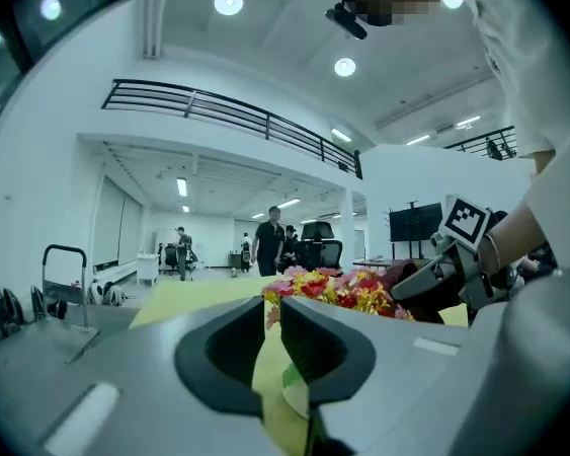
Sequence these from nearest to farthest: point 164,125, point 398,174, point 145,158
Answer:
point 164,125 → point 145,158 → point 398,174

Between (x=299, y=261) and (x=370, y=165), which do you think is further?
(x=370, y=165)

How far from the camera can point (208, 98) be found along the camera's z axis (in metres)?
2.089

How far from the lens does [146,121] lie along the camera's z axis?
1.404 meters

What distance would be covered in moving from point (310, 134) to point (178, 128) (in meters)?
2.921

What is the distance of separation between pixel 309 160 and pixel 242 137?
4.704 ft

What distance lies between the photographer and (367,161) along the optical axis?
4.109 m

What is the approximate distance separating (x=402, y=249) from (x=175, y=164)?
5.271m

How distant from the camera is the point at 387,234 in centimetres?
348.9

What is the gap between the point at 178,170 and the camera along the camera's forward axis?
289.7 cm

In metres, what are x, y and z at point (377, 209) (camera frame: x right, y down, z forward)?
(2.471, -0.485, 3.797)

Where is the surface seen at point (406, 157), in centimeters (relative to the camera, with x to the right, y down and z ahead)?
(313.2, -175.2, 317.2)

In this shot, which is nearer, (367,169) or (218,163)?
(218,163)

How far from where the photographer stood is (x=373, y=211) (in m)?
3.893

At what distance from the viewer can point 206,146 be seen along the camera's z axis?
6.327 ft

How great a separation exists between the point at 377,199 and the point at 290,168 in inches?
103.97

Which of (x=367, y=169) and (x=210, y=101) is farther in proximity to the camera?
(x=367, y=169)

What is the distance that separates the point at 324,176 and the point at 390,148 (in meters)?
2.319

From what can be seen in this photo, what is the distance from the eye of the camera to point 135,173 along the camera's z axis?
2.713 metres

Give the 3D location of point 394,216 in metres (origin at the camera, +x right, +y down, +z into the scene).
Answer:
(2.538, -0.252, 3.181)

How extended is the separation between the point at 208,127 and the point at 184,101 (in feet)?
2.637

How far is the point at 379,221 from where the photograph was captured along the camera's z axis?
3.718 meters

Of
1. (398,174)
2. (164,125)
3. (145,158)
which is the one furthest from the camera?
(398,174)
